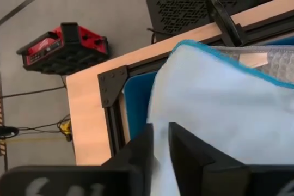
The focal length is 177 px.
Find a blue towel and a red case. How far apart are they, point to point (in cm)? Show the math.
Blue towel: at (223, 109), depth ≈ 15.9 cm
Red case: at (65, 46), depth ≈ 106.8 cm
Difference across the image ≈ 63.9 cm
Depth difference = 106.8 - 15.9 = 90.9 cm
Distance = √(difference across the image² + depth difference²) = √(63.9² + 90.9²) = 111.1 cm
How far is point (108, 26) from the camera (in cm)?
142.6
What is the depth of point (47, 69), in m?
1.307
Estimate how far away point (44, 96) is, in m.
1.759
